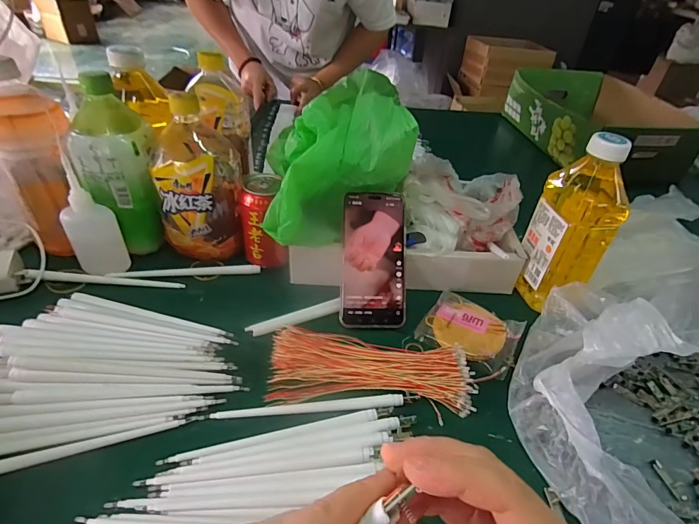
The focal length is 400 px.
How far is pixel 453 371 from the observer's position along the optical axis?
41.9 centimetres

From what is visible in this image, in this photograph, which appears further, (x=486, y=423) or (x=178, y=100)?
(x=178, y=100)

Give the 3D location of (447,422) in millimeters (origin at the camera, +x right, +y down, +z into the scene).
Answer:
(97, 158, 392)

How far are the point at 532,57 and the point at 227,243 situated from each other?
237.4 centimetres

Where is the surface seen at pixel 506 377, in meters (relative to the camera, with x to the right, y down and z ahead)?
(0.169, 0.124, 0.425)

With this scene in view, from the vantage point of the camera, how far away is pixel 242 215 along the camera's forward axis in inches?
20.42

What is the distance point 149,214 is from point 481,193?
0.477 metres

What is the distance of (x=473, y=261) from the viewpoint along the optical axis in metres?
0.513

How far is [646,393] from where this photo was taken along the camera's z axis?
0.420 m

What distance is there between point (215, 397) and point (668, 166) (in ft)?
3.276

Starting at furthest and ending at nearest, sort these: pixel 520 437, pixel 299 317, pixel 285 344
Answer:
pixel 299 317, pixel 285 344, pixel 520 437

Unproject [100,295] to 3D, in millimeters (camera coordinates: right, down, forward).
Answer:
(-299, 41, 509)

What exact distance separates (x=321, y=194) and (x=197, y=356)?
0.226 meters

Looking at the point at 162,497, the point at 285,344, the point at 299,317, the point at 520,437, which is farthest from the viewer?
the point at 299,317

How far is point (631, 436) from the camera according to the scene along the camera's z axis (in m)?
0.388

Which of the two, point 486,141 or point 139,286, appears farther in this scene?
point 486,141

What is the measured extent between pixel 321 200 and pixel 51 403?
32.8cm

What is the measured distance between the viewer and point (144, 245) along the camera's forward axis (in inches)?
21.71

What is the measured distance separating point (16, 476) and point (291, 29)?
3.136 ft

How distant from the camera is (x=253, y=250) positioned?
1.764ft

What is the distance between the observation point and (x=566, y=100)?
1.135 m

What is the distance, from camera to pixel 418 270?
1.696ft

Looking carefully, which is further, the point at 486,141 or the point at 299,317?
the point at 486,141
